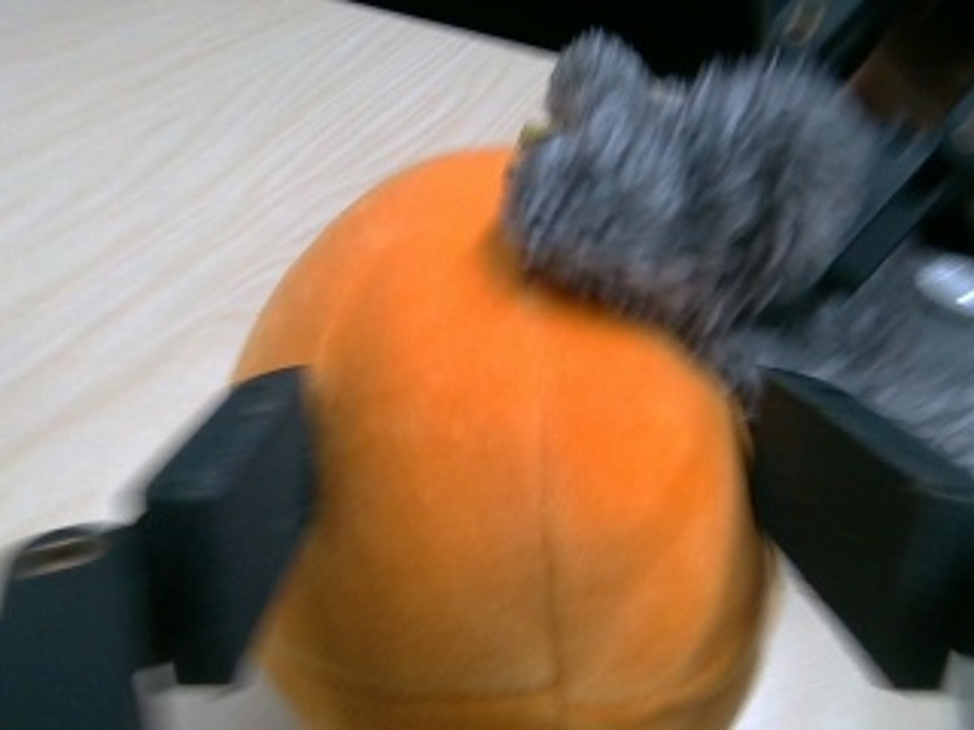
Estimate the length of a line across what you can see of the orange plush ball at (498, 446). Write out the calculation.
Real span: about 5.5 cm
Edge pixels: (318, 460), (737, 428)
Apparent span = sqrt((737 - 318)^2 + (460 - 428)^2) = 420 px
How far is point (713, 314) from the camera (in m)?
0.102
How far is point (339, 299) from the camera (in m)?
0.091
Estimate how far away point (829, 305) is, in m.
0.108
